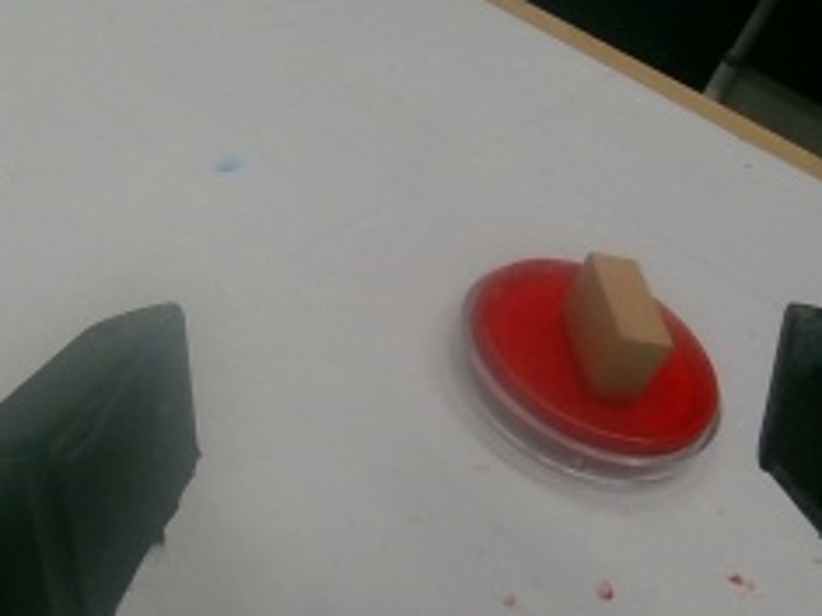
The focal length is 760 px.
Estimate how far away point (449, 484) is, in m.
0.19
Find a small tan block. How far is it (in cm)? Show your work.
Position in the image: (613, 316)
Edges: (585, 269), (645, 388)
Apparent size = √((645 − 585)² + (388 − 269)²) = 133 px
Real size ≈ 3.6 cm
Depth = focal length × real size ÷ apparent size = 760 × 3.6 ÷ 133 = 20.6 cm
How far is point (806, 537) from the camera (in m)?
0.21
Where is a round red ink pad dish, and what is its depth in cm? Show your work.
Position in the image: (606, 439)
Edges: (461, 318), (713, 433)
Apparent size = √((713 − 461)² + (433 − 318)²) = 277 px
Real size ≈ 7.6 cm
Depth = focal length × real size ÷ apparent size = 760 × 7.6 ÷ 277 = 20.9 cm
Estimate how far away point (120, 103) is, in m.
0.27
